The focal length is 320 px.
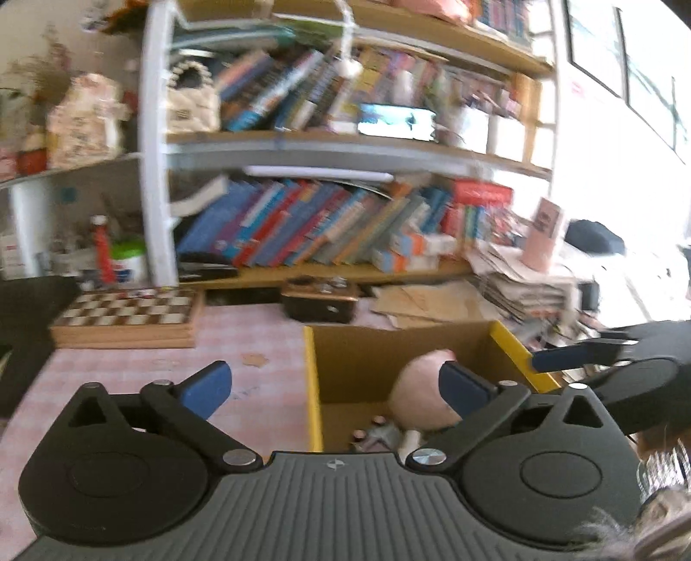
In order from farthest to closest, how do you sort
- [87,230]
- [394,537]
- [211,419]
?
[87,230]
[211,419]
[394,537]

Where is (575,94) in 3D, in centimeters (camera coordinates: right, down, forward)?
(103.0, -82.2, 89.7)

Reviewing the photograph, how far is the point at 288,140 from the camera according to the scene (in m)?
0.535

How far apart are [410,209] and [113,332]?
25.86 inches

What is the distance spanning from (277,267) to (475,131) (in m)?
0.530

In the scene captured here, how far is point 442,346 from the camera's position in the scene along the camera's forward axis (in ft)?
1.203

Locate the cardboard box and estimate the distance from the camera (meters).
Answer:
(391, 345), 0.357 meters

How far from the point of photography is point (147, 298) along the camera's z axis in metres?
0.515

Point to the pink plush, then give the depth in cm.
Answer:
[421,395], 28.1 cm

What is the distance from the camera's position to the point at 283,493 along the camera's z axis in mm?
50

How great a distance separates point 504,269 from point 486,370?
1.080 feet

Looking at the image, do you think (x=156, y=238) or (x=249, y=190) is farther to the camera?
(x=249, y=190)

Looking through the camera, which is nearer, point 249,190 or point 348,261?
point 249,190

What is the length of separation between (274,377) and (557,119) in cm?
89.5

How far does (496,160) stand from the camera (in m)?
0.634

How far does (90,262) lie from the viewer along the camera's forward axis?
643 mm

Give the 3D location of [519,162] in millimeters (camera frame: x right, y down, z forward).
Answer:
(457, -307, 656)

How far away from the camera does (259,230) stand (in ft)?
2.162

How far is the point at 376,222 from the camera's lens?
0.713 metres
